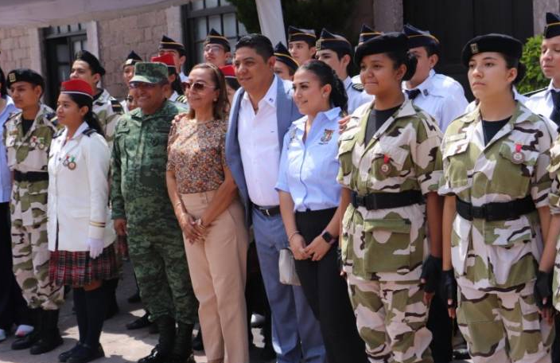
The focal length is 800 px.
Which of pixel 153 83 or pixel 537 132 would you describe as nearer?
pixel 537 132

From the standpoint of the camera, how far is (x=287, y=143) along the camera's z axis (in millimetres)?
4572

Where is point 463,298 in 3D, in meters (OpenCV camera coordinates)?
(0.83, 0.53, 3.61)

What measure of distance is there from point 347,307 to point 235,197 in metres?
1.10

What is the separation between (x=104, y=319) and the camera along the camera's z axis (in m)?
6.34

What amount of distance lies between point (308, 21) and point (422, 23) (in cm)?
140

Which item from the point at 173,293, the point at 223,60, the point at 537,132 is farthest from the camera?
the point at 223,60

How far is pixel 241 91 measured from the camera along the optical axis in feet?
16.3

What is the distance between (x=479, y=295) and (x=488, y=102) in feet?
2.83

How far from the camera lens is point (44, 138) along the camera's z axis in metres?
6.05

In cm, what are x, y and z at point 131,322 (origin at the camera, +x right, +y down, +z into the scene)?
(-122, 116, 663)

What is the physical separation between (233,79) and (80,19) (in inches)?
182

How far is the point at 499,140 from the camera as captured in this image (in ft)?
11.4

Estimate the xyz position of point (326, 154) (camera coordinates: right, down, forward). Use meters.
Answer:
(0.25, -0.14, 4.34)

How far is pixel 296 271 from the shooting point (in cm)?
448

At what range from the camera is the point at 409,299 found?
387 cm

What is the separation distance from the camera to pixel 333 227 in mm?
4271

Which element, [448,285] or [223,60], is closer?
[448,285]

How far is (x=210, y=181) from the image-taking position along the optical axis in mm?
4944

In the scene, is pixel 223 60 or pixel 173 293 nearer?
pixel 173 293

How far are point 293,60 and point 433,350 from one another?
250cm

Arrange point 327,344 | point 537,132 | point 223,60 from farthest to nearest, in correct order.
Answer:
point 223,60 > point 327,344 > point 537,132

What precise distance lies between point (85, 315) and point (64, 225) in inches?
26.6
